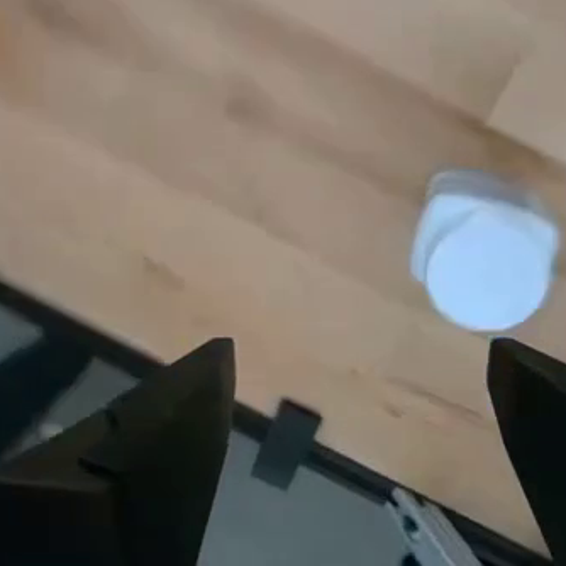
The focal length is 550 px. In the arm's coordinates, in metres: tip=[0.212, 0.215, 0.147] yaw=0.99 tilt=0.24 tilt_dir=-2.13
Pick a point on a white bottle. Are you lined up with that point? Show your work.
White bottle: at (485, 253)
Going straight down, the gripper lands at: (420, 189)
Error right in the picture ≈ 0.025 m
Error up in the picture ≈ 0.001 m
Picture right, in the arm's axes = (cos(yaw), sin(yaw)) = (cos(0.99), sin(0.99)) = (0.549, 0.836)
Picture up, in the arm's axes = (-sin(yaw), cos(yaw)) = (-0.836, 0.549)
Move = error right × picture right + error up × picture up = 0.025 × (0.549, 0.836) + 0.001 × (-0.836, 0.549) = (0.013, 0.021) m
Goal = tip + move = (0.212, 0.215) + (0.013, 0.021) = (0.225, 0.236) m
Length of the move = √(0.013² + 0.021²) = 0.025 m
Lined up (within 0.02 m)? 0.025 ≥ 0.02, so no
